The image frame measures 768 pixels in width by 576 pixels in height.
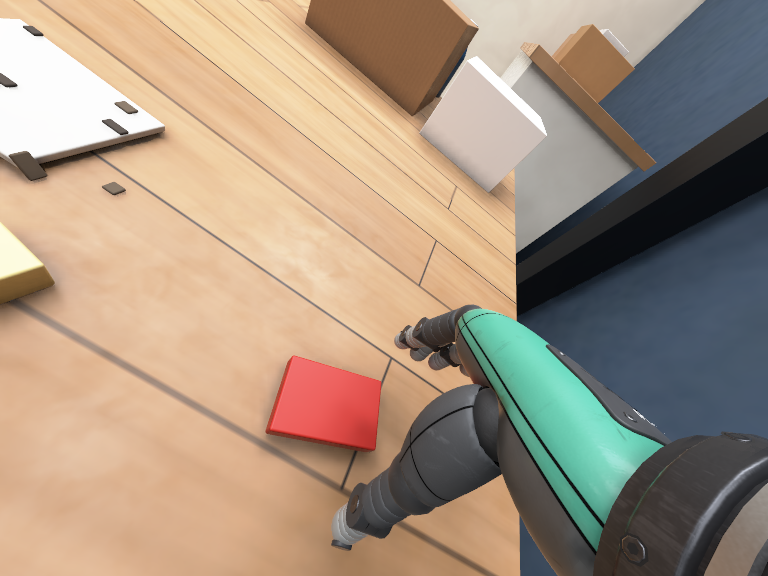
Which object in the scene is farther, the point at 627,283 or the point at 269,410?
the point at 627,283

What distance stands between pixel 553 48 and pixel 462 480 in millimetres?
3748

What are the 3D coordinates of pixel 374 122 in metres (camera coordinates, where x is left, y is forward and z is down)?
(0.021, 0.620, -0.374)

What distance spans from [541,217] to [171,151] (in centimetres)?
173.0

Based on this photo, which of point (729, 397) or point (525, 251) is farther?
point (525, 251)

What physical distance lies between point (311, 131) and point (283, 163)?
4.80 inches

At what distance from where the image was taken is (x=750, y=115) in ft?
3.01

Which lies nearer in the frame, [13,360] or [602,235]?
[13,360]

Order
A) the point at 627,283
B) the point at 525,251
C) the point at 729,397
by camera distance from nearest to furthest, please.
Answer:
the point at 729,397, the point at 627,283, the point at 525,251

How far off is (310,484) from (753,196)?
1.66 metres

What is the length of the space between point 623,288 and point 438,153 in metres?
1.08

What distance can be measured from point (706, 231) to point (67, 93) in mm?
1730

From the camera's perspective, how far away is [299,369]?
0.23 metres

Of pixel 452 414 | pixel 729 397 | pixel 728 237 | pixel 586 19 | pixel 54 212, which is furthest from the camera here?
pixel 586 19

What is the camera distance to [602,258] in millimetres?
1233

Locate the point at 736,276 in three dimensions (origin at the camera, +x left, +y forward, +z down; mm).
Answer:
(-1137, 885, -37)

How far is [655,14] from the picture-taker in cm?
226.9

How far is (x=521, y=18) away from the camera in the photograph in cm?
252.8

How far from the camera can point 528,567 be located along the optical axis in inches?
34.41

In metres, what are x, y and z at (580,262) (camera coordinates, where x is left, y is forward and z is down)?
(-0.914, 1.277, -0.119)

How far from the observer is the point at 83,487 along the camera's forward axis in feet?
0.51

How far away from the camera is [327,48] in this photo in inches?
27.84

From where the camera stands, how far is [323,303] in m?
0.30
